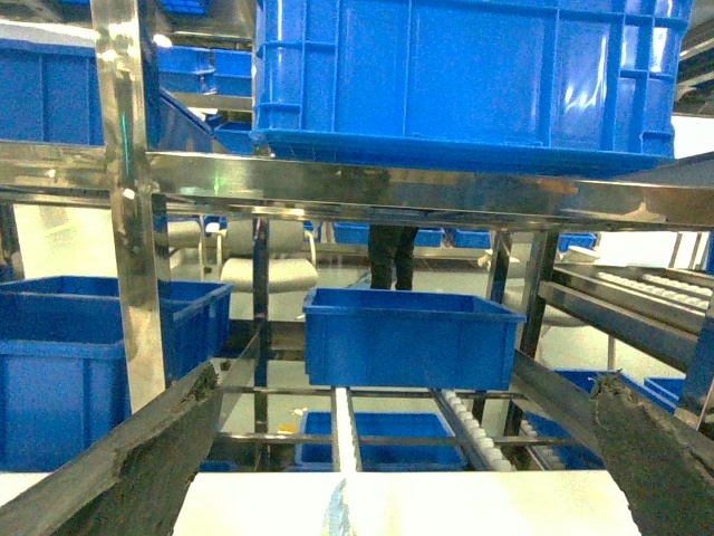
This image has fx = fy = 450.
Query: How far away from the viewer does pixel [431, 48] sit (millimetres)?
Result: 400 millimetres
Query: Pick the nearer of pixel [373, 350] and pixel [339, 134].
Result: Pixel [339, 134]
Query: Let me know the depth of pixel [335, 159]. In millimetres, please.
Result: 443 millimetres
